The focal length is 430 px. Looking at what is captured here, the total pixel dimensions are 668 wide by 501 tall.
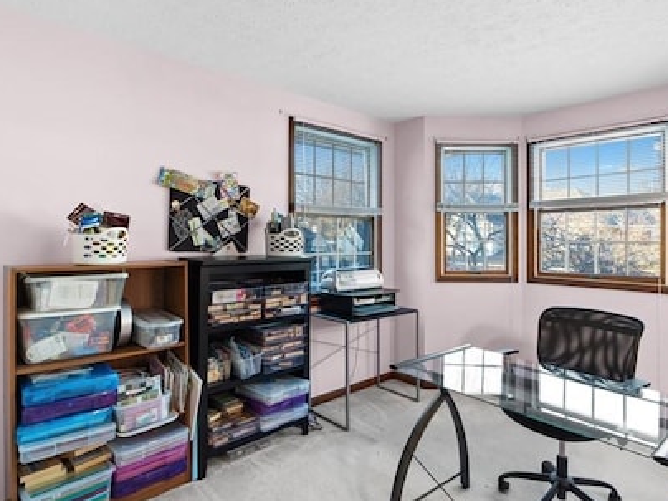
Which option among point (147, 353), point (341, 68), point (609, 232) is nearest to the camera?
point (147, 353)

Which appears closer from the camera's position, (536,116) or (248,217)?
(248,217)

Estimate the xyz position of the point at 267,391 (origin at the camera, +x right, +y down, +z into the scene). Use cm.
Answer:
(-41, 87, 275)

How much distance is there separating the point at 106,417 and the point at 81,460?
21 cm

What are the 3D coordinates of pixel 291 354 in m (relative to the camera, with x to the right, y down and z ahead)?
(-0.27, 0.68, 2.90)

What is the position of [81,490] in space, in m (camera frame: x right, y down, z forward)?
(-1.14, 1.09, 2.04)

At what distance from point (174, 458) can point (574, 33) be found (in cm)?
307

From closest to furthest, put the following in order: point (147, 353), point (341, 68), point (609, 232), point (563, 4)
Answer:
1. point (563, 4)
2. point (147, 353)
3. point (341, 68)
4. point (609, 232)

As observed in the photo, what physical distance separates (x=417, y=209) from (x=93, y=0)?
2.74 meters

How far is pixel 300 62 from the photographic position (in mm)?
2628

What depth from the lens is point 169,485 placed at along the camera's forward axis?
2340 millimetres

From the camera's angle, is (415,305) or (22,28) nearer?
(22,28)

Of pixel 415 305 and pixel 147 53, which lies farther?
pixel 415 305

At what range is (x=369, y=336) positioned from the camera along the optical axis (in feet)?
12.5

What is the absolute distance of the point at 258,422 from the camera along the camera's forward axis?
2.74 meters

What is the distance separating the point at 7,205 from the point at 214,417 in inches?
60.9

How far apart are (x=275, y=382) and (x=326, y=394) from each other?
790mm

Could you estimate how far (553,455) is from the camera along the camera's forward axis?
2.66 meters

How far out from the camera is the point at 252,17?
210 cm

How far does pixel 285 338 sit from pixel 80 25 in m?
2.09

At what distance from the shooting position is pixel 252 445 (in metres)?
2.78

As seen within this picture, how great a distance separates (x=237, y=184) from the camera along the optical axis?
2925mm

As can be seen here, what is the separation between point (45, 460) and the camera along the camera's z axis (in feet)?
6.67
